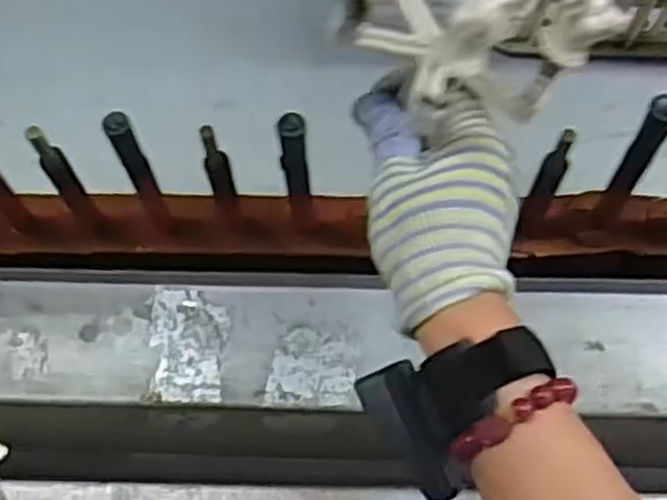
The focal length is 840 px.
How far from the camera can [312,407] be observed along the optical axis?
57.1 centimetres

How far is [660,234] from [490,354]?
0.284m

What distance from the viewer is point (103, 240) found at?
0.582m

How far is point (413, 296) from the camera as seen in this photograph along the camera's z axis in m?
0.389

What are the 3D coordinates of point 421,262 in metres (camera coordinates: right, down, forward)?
(0.041, 0.006, 0.398)

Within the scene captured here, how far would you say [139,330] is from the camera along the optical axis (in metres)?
0.585

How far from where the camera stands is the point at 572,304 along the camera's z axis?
0.596 m

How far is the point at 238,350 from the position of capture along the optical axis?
0.583 metres

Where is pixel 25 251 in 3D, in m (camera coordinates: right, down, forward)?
(-0.224, 0.001, 0.599)

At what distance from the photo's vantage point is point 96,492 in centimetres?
70.4

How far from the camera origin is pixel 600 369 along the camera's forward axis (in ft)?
1.921

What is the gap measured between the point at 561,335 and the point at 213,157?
0.894 ft

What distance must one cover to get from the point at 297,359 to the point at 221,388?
2.22 inches

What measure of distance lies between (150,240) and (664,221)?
0.357 metres

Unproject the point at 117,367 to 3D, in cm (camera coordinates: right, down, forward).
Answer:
(-15.1, 8.2, 57.4)

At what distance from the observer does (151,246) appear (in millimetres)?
580

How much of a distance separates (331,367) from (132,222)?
17.0cm
